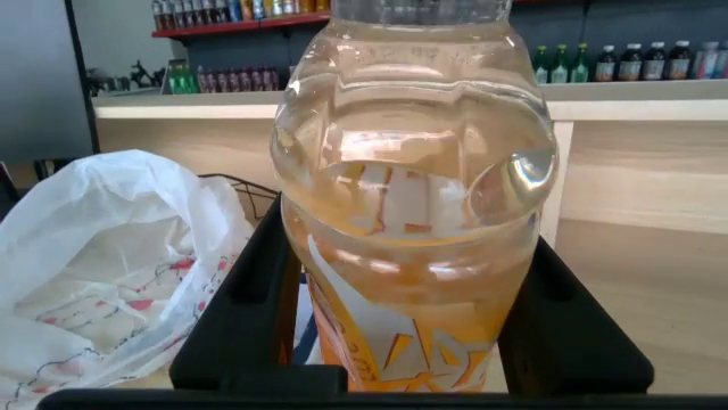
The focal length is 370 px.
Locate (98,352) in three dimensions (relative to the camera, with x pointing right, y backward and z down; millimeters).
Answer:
(-251, -358, 142)

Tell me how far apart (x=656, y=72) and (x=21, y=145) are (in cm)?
191.4

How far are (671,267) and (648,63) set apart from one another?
1391 millimetres

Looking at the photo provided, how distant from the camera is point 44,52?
0.619 m

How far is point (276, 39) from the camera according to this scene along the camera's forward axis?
6.787 feet

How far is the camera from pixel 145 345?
34.1cm

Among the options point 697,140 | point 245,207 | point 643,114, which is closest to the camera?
point 643,114

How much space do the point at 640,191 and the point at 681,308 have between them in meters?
0.161

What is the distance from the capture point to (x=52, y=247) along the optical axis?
1.538ft

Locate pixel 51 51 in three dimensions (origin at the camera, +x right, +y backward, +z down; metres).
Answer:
(-0.509, -0.618, -0.253)

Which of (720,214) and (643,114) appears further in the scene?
(720,214)

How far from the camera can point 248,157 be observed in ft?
2.298

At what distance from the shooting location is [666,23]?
4.905ft

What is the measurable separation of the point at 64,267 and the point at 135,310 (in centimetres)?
14.9

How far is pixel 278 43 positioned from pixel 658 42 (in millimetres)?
1792

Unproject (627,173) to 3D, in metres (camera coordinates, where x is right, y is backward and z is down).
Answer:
(0.329, -0.455, -0.038)

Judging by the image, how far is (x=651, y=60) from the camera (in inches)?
54.98

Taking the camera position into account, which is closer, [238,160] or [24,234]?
[24,234]

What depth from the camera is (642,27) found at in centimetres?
153.1

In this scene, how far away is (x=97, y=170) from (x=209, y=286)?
0.851ft

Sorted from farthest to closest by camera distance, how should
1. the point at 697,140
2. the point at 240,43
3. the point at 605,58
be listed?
the point at 240,43, the point at 605,58, the point at 697,140

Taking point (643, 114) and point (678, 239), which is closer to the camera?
point (643, 114)

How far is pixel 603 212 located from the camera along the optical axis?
1.591 ft
